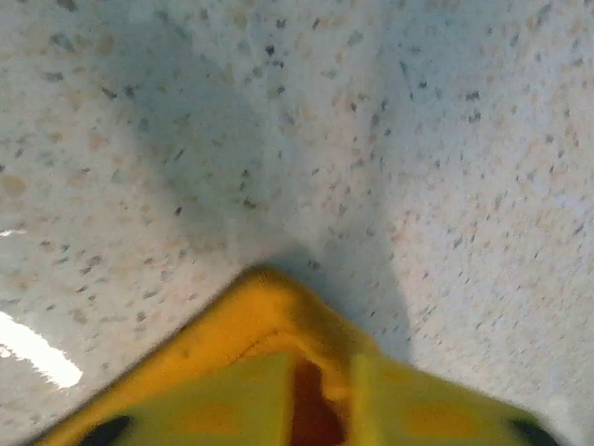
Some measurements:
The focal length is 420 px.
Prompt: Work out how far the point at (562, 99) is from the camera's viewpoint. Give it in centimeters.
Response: 12.1cm

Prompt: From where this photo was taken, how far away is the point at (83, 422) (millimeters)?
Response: 112mm

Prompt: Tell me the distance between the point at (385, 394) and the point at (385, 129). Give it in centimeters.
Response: 6.1cm

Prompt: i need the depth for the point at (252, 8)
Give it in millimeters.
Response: 75mm

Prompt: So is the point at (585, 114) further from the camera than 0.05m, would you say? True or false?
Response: true

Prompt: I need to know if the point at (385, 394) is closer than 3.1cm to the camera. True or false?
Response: false

